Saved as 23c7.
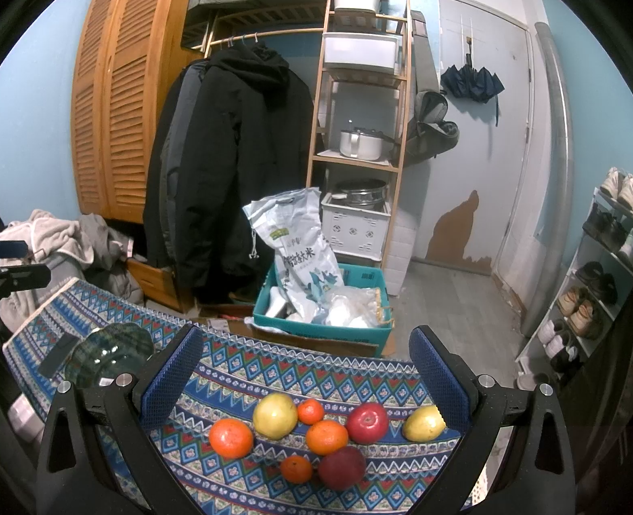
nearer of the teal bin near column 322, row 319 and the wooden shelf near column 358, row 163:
the teal bin
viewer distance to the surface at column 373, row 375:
436 mm
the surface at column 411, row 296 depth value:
1311 mm
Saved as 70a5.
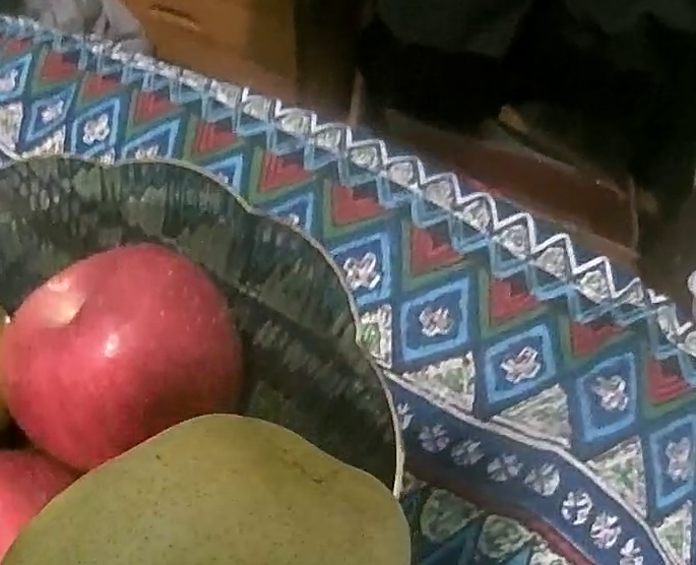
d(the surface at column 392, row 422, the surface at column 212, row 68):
739 mm
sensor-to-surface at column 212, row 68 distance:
796 mm
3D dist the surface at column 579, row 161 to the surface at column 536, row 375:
530 mm
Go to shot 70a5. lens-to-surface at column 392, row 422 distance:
155 mm
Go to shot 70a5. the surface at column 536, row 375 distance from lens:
216 mm
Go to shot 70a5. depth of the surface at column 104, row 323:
161 mm
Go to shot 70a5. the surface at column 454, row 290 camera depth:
242 mm
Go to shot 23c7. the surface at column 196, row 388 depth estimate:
368 mm
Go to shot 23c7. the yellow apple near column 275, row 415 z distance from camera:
313 mm
